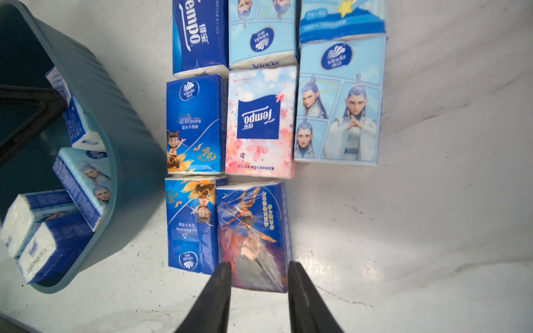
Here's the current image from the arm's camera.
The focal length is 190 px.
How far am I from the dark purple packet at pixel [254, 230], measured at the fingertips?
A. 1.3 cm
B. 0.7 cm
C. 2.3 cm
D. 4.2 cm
D
